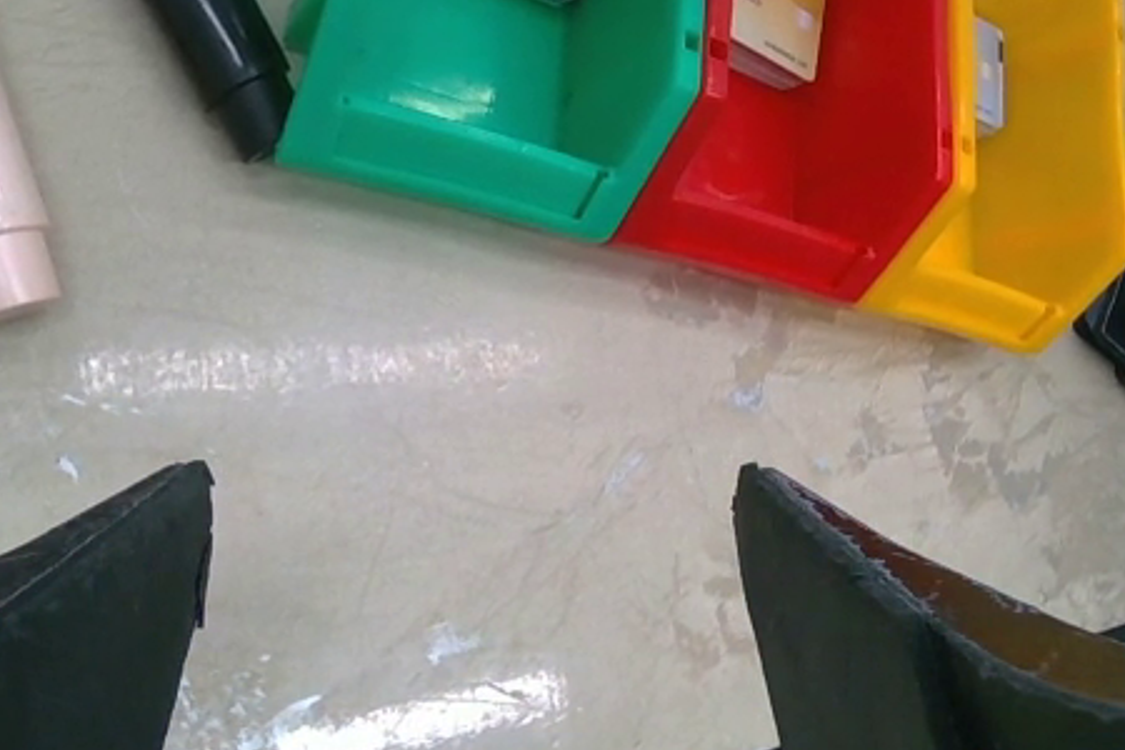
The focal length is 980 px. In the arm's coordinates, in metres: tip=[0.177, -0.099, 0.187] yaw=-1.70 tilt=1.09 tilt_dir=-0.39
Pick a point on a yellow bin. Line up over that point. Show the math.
Yellow bin: pixel (1033, 231)
Going straight down, the gripper lands at: (233, 494)
Error right in the image ≈ 0.357 m
Error up in the image ≈ 0.124 m
Image right, in the arm's axes = (cos(yaw), sin(yaw)) = (cos(-1.70), sin(-1.70)) = (-0.129, -0.992)
Image up, in the arm's axes = (-sin(yaw), cos(yaw)) = (0.992, -0.129)
Move = error right × image right + error up × image up = 0.357 × (-0.129, -0.992) + 0.124 × (0.992, -0.129) = (0.077, -0.370) m
Target = tip + move = (0.177, -0.099) + (0.077, -0.370) = (0.254, -0.469) m
Distance to move = √(0.077² + (-0.370)²) = 0.378 m
Already lined up (within 0.02 m)? 0.378 ≥ 0.02, so no
